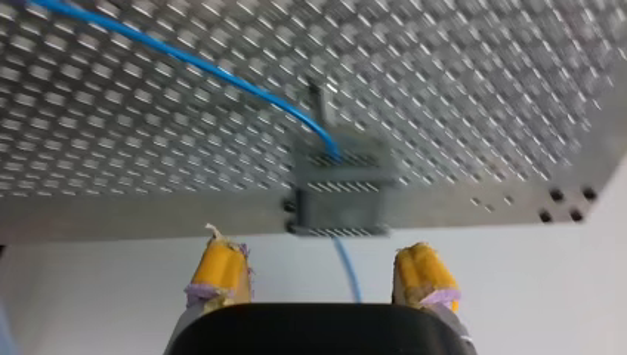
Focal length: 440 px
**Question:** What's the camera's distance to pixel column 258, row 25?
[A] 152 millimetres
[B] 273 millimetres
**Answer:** B

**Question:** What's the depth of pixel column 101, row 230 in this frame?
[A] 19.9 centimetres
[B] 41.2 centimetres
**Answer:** B

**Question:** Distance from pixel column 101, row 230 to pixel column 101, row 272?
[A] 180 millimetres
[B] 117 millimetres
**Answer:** A

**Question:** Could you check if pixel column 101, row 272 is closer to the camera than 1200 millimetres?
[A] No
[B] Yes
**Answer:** B

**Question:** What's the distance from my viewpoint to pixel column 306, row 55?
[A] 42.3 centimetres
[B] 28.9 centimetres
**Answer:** B

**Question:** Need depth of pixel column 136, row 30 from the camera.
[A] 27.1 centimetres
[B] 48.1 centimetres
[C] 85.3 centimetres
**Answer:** A

